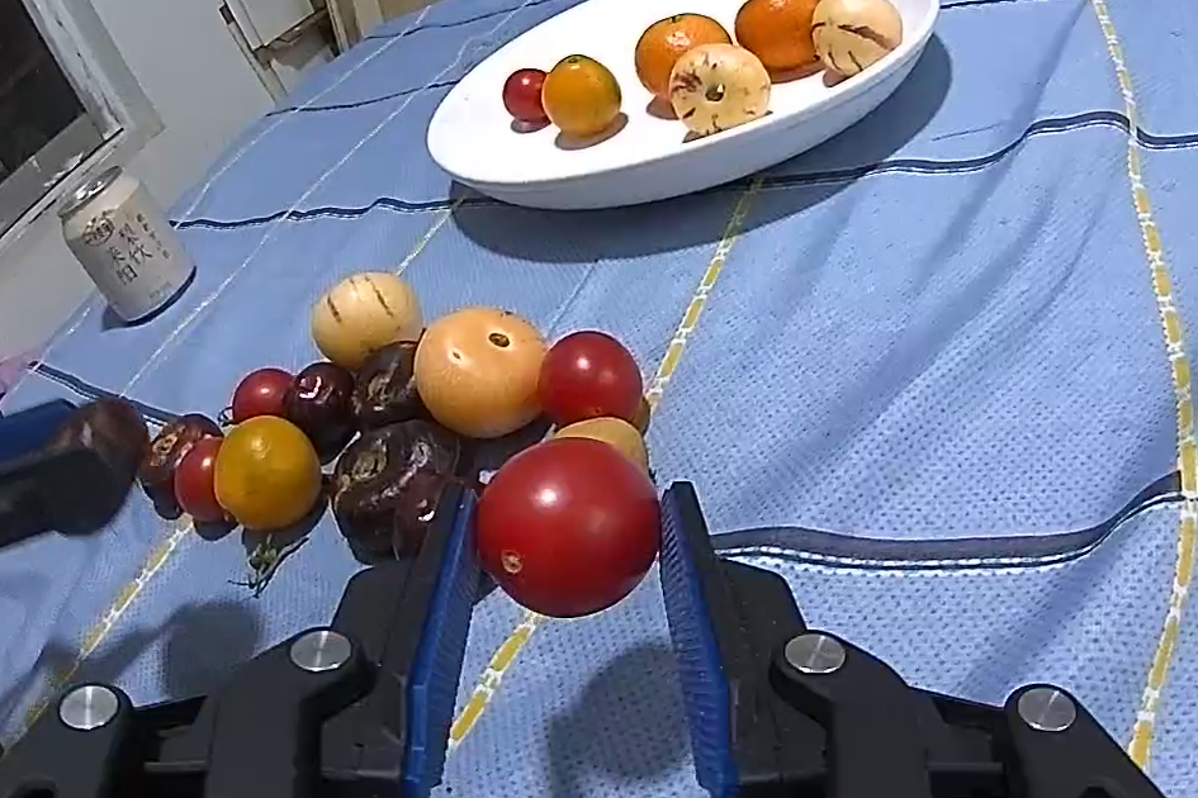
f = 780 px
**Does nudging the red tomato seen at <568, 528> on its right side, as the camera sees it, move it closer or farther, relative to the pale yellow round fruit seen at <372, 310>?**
closer

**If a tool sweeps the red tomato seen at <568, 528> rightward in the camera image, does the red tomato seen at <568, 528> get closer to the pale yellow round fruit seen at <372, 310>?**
no

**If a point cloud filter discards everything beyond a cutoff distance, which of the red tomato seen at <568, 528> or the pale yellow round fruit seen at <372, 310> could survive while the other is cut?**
the red tomato

